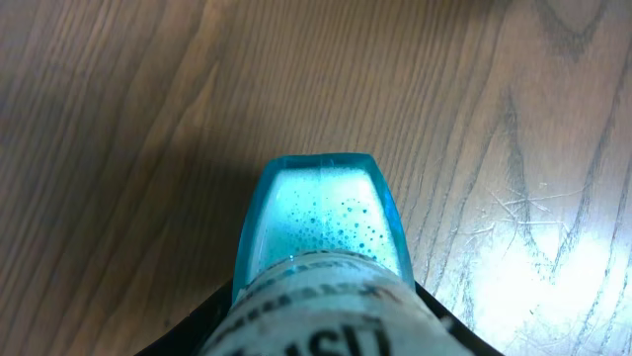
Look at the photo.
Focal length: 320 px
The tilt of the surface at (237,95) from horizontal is 0 deg.
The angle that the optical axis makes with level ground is 84 deg.
